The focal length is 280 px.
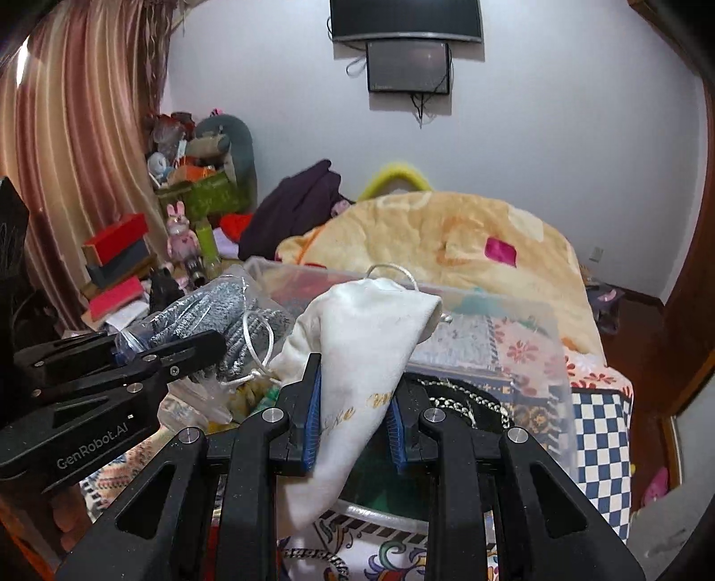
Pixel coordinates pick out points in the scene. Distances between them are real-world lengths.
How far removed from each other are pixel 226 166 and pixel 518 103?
1.645 m

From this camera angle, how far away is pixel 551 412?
167 mm

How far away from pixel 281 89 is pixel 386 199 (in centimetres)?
112.9

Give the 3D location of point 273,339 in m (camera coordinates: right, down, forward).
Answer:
(-0.044, 0.025, 0.156)

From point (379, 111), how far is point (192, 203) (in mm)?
1112

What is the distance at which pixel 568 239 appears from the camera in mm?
1202

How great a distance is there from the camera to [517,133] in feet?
3.298

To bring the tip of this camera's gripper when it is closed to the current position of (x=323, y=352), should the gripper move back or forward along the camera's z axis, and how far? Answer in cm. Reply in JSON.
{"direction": "back", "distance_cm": 2.4}

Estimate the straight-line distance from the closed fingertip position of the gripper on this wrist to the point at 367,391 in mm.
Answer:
44

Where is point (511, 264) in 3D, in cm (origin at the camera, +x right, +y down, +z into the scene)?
(37.5, -7.5, 55.7)

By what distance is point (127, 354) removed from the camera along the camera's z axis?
109 millimetres

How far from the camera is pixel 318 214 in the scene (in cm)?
79.5

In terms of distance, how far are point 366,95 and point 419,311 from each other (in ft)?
4.810

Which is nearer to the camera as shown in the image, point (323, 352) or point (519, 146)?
point (323, 352)

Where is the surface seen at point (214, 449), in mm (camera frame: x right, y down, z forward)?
(-39, 44, 63)

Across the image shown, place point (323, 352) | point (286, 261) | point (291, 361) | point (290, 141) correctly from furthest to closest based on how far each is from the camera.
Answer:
point (290, 141)
point (286, 261)
point (291, 361)
point (323, 352)

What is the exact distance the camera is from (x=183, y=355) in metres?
0.112

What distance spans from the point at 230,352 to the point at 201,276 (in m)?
0.814

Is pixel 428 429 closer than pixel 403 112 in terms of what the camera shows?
Yes

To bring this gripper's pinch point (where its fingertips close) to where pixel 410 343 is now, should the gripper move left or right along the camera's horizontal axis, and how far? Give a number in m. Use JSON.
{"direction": "right", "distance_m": 0.021}

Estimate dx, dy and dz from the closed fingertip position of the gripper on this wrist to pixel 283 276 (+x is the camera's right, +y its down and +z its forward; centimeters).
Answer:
(-5.9, -5.4, 11.0)

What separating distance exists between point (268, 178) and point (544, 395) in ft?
5.840

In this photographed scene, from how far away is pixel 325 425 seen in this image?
0.273ft

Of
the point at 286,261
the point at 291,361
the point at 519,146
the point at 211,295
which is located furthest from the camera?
the point at 519,146

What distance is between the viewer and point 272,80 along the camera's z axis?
46.81 inches

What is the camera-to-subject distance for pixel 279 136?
4.623 ft

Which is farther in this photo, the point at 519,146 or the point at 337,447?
the point at 519,146
